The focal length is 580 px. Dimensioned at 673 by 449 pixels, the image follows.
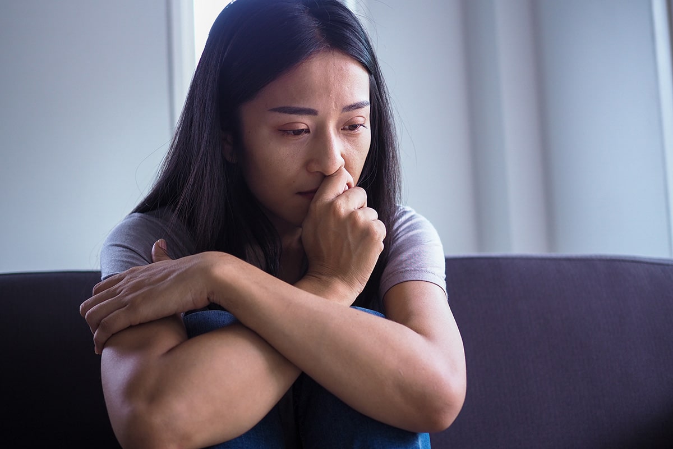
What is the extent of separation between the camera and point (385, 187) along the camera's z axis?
1.13 meters

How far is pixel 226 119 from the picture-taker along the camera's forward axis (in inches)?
41.3

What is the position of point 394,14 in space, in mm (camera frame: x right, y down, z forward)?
(242, -877, 2432)

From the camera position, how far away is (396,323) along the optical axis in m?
0.79

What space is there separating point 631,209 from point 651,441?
0.88 meters

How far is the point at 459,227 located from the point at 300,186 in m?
1.59

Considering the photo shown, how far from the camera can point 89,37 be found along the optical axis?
6.66 ft

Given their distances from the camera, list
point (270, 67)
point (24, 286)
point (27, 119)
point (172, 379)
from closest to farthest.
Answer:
1. point (172, 379)
2. point (270, 67)
3. point (24, 286)
4. point (27, 119)

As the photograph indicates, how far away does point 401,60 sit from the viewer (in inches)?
96.0

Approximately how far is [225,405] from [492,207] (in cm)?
192

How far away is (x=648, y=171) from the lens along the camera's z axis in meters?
1.84

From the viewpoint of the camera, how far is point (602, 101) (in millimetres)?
2053

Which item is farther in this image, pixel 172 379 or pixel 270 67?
pixel 270 67

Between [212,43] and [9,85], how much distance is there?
124 centimetres

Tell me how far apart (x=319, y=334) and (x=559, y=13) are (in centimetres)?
199

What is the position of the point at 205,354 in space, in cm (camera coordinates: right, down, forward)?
(-16, 16, 71)

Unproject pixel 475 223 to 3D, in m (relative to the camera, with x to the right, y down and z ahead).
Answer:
(0.60, -0.01, 2.50)

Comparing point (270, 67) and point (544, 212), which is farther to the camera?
point (544, 212)

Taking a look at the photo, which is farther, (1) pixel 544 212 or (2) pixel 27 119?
(1) pixel 544 212

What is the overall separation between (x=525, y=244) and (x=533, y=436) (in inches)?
46.3

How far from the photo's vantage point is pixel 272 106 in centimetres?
95

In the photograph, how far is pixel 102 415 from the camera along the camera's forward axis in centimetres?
120

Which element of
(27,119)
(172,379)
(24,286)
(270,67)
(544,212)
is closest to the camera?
(172,379)
